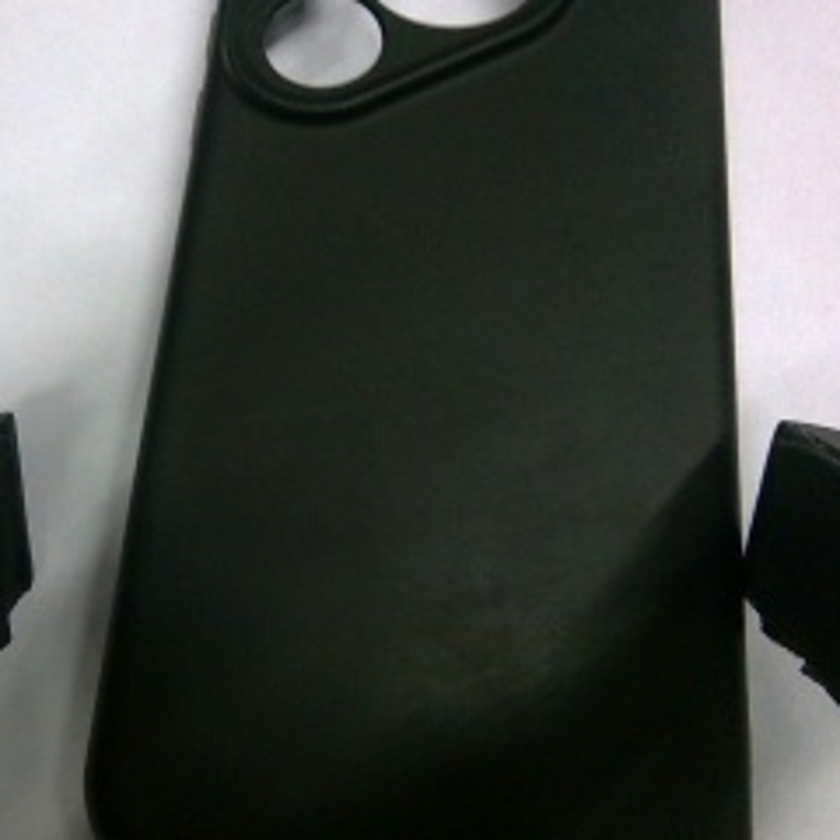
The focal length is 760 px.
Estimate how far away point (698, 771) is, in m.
0.09
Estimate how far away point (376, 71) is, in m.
0.11
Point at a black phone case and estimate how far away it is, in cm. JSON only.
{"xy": [425, 656], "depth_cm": 9.0}
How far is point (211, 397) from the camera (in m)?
0.10
